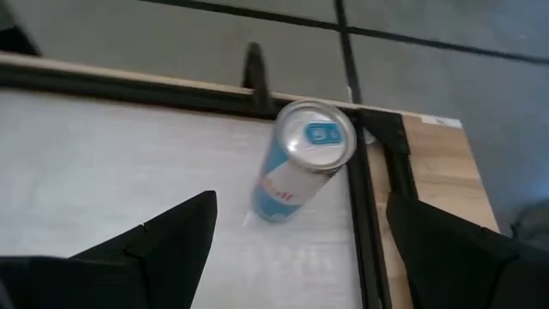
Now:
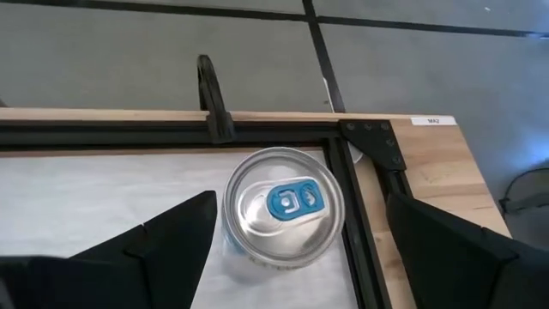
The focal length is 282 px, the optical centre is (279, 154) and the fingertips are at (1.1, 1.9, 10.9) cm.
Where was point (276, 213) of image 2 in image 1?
[308, 139]
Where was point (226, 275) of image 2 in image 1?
[253, 211]
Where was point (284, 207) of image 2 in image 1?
[315, 136]
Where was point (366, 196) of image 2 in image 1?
[374, 173]
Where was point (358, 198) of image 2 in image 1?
[367, 172]
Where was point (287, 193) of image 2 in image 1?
[317, 129]
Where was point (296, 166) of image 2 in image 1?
[324, 114]
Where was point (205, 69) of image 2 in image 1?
[256, 54]
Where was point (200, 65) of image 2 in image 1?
[252, 51]
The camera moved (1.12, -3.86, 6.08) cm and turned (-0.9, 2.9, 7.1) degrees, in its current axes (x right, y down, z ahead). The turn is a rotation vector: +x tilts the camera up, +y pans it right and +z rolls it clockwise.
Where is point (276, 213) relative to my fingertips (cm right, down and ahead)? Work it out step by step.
Match in image 1: (308, 139)
Lens distortion: small
With the camera's turn undone = (308, 139) rotated by (0.9, -2.9, -7.1) degrees = (291, 132)
Disparity in y = 132 - 213 = -81 px
Pixels from centre = 132 - 154 = -22 px
Depth = (focal length · move down - pixels from centre · move ahead) / disparity = (282 · (-3.86) - (-22) · 6.08) / (-81) = (-1088.52 - (-133.76)) / (-81) = -954.76 / (-81) = 11.8 cm
Right of the camera = (x - centre x) · depth / focal length = (276 - 279) · 11.8 / 282 = -0.1 cm
Down from the camera = (y - centre y) · depth / focal length = (213 - 154) · 11.8 / 282 = 2.5 cm
Offset = (right, down, depth) - fingertips = (-0.1, 2.5, 11.8) - (1.1, 1.9, 10.9) = (-1.2, 0.6, 0.9) cm
Between the fingers? maybe
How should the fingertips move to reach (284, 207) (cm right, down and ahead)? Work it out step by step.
Match in image 1: (315, 136)
Lens distortion: small
With the camera's turn undone = (315, 136) rotated by (0.9, -2.9, -7.1) degrees = (298, 128)
Disparity in y = 128 - 207 = -79 px
Pixels from centre = 128 - 154 = -26 px
Depth = (focal length · move down - pixels from centre · move ahead) / disparity = (282 · (-3.86) - (-26) · 6.08) / (-79) = (-1088.52 - (-158.08)) / (-79) = -930.44 / (-79) = 11.8 cm
Right of the camera = (x - centre x) · depth / focal length = (284 - 279) · 11.8 / 282 = 0.2 cm
Down from the camera = (y - centre y) · depth / focal length = (207 - 154) · 11.8 / 282 = 2.2 cm
Offset = (right, down, depth) - fingertips = (0.2, 2.2, 11.8) - (1.1, 1.9, 10.9) = (-0.9, 0.3, 0.9) cm
Between the fingers? maybe
